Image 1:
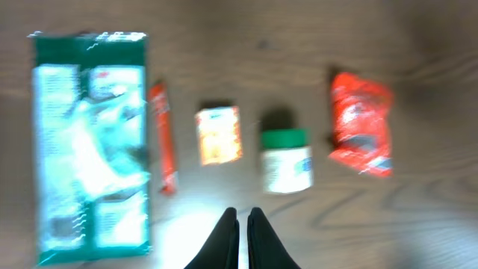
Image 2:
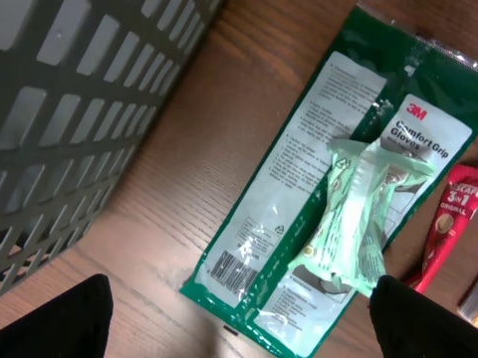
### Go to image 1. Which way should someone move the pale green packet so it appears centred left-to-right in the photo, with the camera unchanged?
right

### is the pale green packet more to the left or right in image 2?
right

